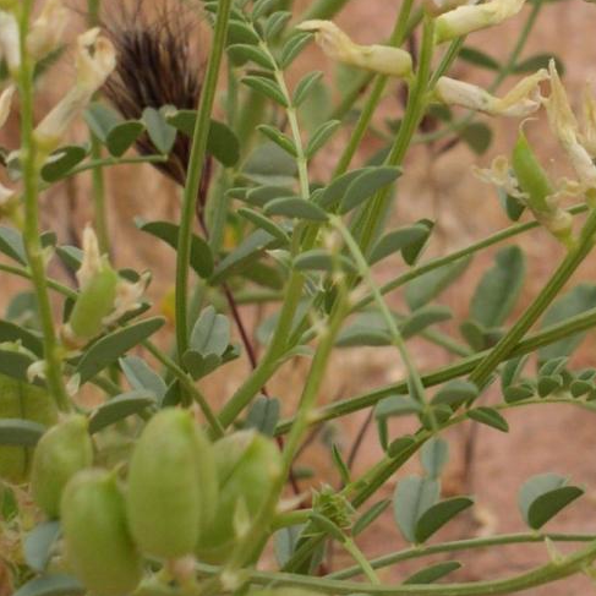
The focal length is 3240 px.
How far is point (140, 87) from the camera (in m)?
0.507
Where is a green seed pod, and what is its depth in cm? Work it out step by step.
Position in the image: (171, 485)
Endpoints: (165, 557), (175, 406)
Span in pixels = √((175 - 165)² + (557 - 406)²) = 151 px
Real span ≈ 1.8 cm
Depth = focal length · real span / span in pixels = 3240 · 1.8 / 151 = 38.6 cm
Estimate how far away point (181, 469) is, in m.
0.382
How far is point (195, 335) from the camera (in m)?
0.469
